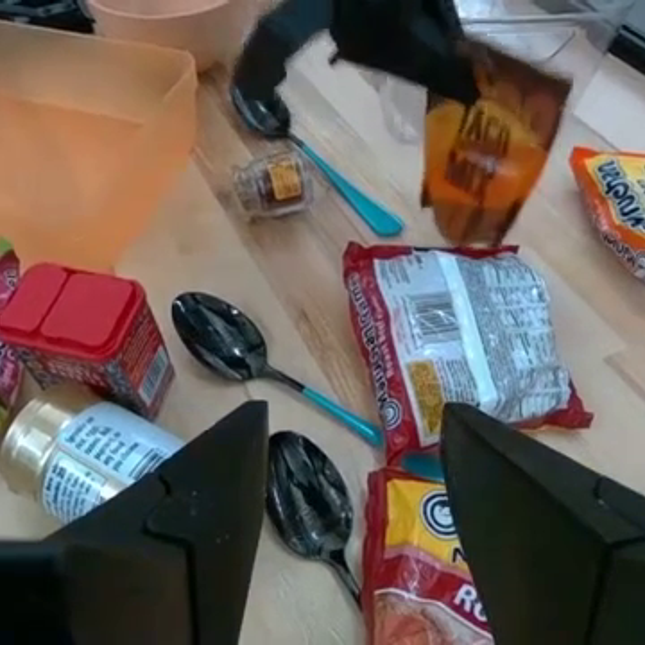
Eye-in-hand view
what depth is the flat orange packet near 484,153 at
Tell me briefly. 331 mm from the camera.
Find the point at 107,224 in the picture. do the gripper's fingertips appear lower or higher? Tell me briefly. The gripper's fingertips are lower in the picture.
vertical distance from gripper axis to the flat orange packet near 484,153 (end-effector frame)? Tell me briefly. Jog 31 mm up.
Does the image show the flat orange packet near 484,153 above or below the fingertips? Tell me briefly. The flat orange packet near 484,153 appears above the fingertips in the image.
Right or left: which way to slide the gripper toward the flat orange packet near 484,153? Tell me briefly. Right, no doubt.
